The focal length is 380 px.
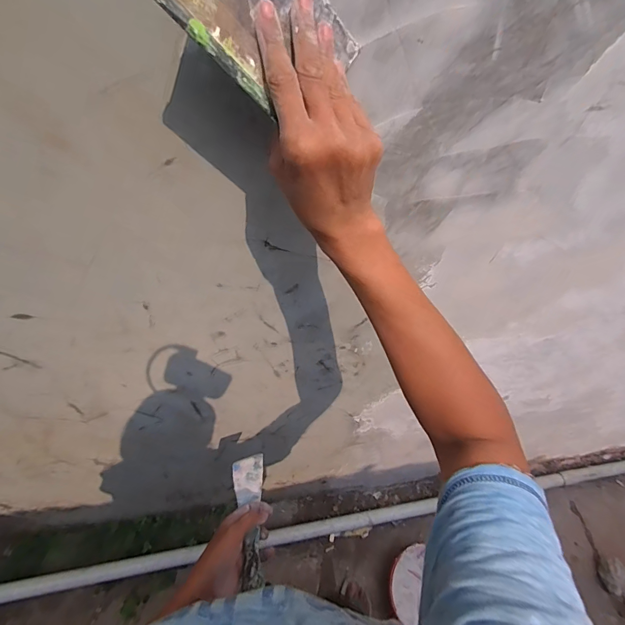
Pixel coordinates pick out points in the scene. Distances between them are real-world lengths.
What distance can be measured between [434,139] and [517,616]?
35.4 cm

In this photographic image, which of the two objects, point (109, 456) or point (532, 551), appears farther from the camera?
point (109, 456)

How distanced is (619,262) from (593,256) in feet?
0.177

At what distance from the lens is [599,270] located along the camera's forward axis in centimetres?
54.1

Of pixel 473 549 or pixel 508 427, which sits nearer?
pixel 473 549

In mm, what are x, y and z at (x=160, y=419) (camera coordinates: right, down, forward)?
(-288, 202, 719)

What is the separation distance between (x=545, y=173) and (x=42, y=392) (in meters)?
0.718

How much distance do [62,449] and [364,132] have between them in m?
0.853

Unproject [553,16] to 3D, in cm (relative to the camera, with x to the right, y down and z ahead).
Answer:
(18.0, -22.2, 28.5)

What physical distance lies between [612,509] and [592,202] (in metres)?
1.567

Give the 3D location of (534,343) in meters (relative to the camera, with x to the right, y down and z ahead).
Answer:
(0.416, 0.058, 0.712)

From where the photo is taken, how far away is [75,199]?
0.349m

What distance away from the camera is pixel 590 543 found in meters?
1.384

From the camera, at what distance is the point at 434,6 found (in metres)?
0.269

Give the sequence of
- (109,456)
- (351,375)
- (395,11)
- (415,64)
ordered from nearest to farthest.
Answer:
1. (395,11)
2. (415,64)
3. (351,375)
4. (109,456)

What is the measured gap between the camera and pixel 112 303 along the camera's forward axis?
457 mm

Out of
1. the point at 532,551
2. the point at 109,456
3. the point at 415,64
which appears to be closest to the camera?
the point at 532,551

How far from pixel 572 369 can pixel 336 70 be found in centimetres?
85.4

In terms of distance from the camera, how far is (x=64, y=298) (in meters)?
0.443

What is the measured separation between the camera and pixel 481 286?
1.753 feet

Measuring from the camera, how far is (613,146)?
38.1cm

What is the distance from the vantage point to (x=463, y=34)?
11.24 inches
